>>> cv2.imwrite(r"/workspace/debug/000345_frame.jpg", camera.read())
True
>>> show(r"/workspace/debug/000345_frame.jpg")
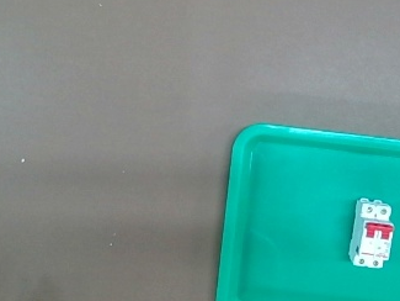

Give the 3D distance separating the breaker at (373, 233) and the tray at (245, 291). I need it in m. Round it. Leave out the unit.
0.19
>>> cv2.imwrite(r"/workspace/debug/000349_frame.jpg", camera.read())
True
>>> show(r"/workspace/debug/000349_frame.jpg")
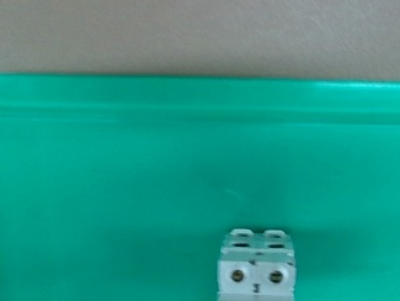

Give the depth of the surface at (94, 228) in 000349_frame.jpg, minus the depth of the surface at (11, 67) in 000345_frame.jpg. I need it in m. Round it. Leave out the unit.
-0.39
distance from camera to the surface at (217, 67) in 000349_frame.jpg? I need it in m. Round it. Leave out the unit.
0.24
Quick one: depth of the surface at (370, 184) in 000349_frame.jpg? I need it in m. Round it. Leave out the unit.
0.24
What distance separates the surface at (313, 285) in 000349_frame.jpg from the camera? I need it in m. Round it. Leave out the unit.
0.26
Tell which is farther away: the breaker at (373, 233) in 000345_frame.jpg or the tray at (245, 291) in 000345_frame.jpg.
tray
